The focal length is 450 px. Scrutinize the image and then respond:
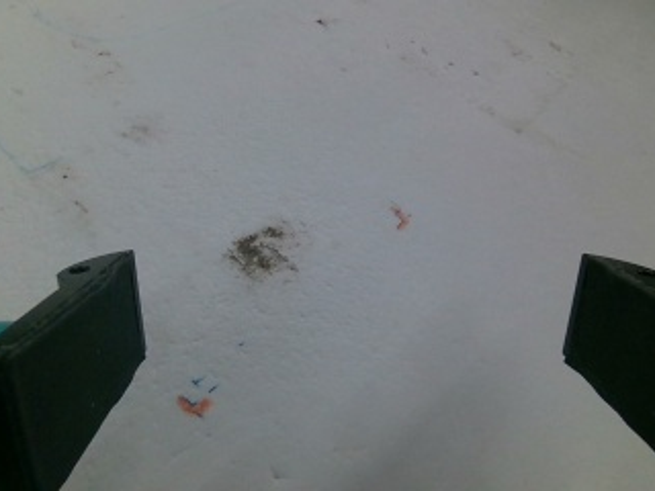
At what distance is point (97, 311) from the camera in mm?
75

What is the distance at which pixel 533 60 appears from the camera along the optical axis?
0.266 m

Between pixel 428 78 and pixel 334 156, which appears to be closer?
pixel 334 156

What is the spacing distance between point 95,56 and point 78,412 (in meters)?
0.185

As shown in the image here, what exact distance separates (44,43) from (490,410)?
23.7 centimetres

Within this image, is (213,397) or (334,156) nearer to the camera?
(213,397)

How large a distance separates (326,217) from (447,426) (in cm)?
8.1

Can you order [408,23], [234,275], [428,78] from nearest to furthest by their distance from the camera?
[234,275] < [428,78] < [408,23]

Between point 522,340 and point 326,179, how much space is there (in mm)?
93

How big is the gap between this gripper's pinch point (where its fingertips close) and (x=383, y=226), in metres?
0.061

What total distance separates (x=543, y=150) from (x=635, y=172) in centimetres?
4.7

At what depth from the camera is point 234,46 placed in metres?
0.221

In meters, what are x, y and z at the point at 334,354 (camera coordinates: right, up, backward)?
(0.002, -0.034, -0.138)

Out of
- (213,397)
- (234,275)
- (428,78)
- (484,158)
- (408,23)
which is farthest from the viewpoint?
(408,23)

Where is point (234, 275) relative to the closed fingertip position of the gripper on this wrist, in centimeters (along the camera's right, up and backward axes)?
(-3.6, -0.2, -3.4)

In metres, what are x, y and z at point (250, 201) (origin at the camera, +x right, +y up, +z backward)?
(-0.029, 0.017, -0.166)

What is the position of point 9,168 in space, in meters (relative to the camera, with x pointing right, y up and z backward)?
(-0.115, 0.028, -0.154)

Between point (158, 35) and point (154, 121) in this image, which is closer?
point (154, 121)

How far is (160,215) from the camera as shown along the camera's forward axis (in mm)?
155

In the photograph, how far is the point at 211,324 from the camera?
136 mm

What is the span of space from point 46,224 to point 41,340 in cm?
10.4

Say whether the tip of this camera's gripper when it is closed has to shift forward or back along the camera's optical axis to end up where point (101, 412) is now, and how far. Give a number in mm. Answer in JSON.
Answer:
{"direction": "back", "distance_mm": 39}

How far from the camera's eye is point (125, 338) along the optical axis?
8.6cm

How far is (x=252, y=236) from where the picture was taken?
6.20 inches

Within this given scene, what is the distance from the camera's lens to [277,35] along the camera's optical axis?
0.764 feet

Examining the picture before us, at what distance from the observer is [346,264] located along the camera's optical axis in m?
0.158

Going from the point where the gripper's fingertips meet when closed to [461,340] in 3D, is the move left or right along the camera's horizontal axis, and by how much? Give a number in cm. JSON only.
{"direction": "right", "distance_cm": 3.9}
